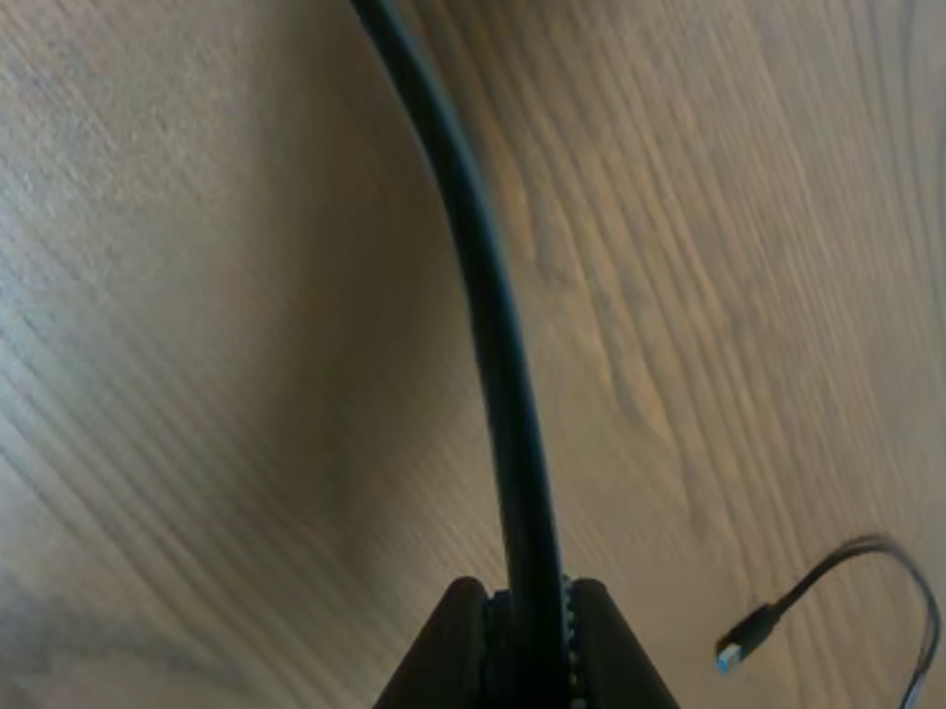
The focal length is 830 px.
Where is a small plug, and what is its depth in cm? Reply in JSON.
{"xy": [735, 646], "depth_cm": 45.1}
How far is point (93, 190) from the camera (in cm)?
24.2
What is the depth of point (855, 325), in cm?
43.8
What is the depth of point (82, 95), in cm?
23.5
